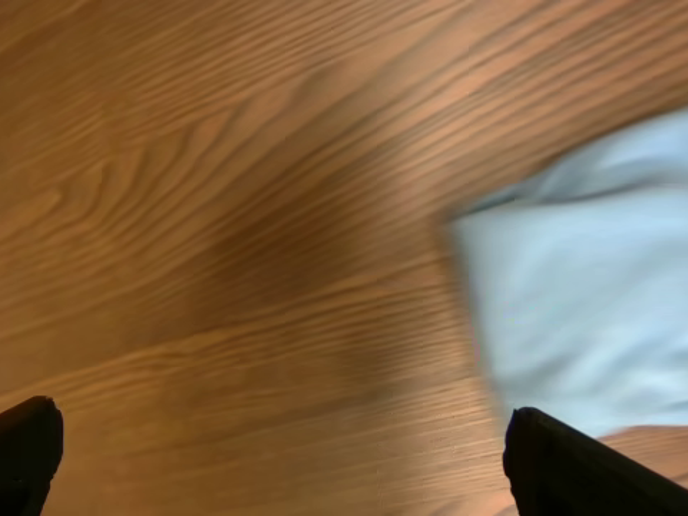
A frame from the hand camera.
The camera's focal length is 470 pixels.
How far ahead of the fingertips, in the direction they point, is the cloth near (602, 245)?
15.8 cm.

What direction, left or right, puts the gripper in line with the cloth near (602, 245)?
Right.

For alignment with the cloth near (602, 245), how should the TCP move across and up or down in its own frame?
Right 17.2 cm, down 3.2 cm.

